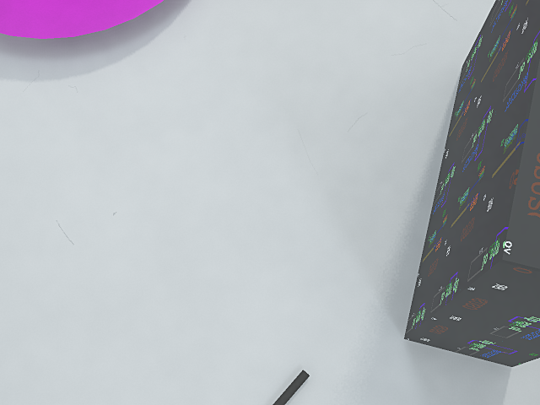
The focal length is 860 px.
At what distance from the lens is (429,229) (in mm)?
497

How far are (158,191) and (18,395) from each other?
0.14m

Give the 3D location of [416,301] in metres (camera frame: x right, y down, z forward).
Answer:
(0.080, 0.054, 0.473)

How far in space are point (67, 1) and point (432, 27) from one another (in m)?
0.23

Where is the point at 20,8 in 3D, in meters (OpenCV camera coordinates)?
(-0.156, -0.121, 0.530)

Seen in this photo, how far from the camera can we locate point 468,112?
0.45 m

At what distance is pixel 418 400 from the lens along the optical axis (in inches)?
18.81

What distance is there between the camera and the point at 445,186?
0.47m

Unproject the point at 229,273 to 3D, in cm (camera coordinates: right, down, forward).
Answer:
(-2.3, 4.1, 49.7)

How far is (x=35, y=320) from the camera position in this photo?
48.9 cm

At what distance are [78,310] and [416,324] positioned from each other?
19.1cm

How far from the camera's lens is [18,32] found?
51.8 cm

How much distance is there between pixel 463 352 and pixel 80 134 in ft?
0.85

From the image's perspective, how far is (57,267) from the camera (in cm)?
49.8

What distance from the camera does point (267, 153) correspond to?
0.52 metres

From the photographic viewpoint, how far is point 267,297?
493mm
